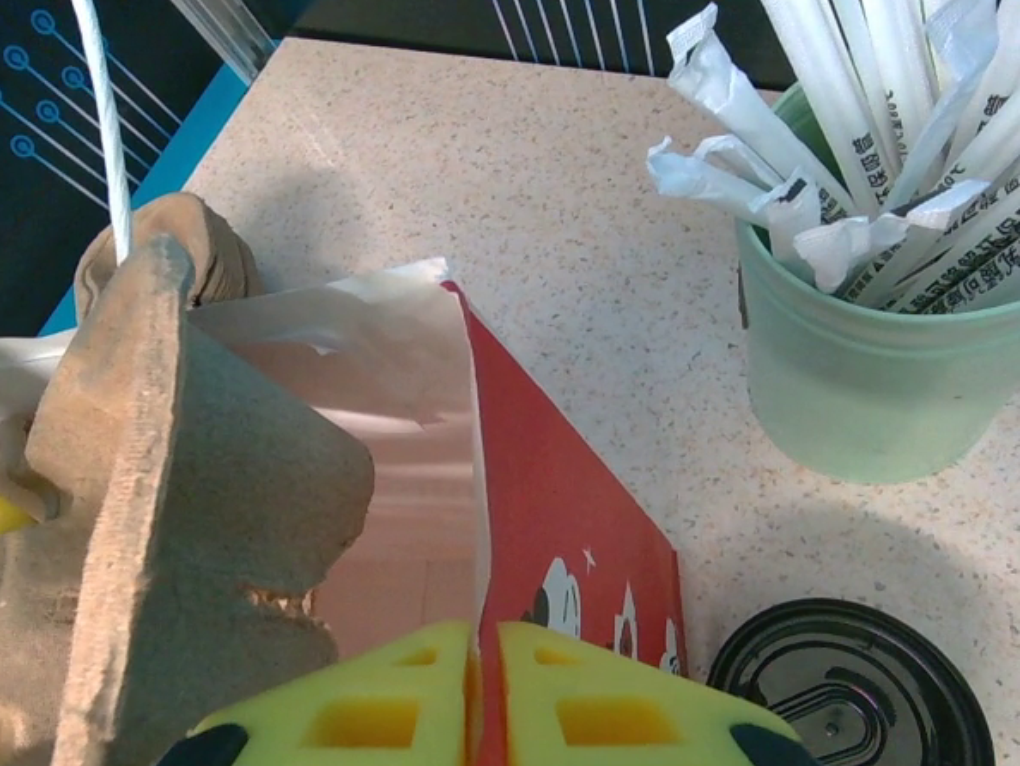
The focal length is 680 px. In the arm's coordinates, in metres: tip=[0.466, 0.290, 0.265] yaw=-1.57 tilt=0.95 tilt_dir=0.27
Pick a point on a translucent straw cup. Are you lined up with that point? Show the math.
Translucent straw cup: at (869, 395)
Where the gripper would land, going straight down: (680, 699)
Offset right in the picture ≈ 0.086 m
Offset up in the picture ≈ 0.091 m
Picture right, in the arm's axes = (cos(yaw), sin(yaw)) = (cos(-1.57), sin(-1.57)) = (0.001, -1.000)
Picture up, in the arm's axes = (-sin(yaw), cos(yaw)) = (1.000, 0.001)
Move = offset right × picture right + offset up × picture up = 0.086 × (0.001, -1.000) + 0.091 × (1.000, 0.001) = (0.091, -0.086) m
New position = tip + move = (0.466, 0.290) + (0.091, -0.086) = (0.557, 0.204) m
Distance to move = √(0.091² + (-0.086)²) = 0.125 m
Lined up (within 0.02 m)? 0.125 ≥ 0.02, so no
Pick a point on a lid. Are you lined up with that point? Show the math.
Lid: at (885, 713)
Where the gripper would land, going straight down: (680, 699)
Offset right in the picture ≈ 0.076 m
Offset up in the picture ≈ -0.007 m
Picture right, in the arm's axes = (cos(yaw), sin(yaw)) = (cos(-1.57), sin(-1.57)) = (0.001, -1.000)
Picture up, in the arm's axes = (-sin(yaw), cos(yaw)) = (1.000, 0.001)
Move = offset right × picture right + offset up × picture up = 0.076 × (0.001, -1.000) + (-0.007) × (1.000, 0.001) = (-0.007, -0.076) m
New position = tip + move = (0.466, 0.290) + (-0.007, -0.076) = (0.459, 0.214) m
Distance to move = √((-0.007)² + (-0.076)²) = 0.076 m
Lined up (within 0.02 m)? 0.076 ≥ 0.02, so no
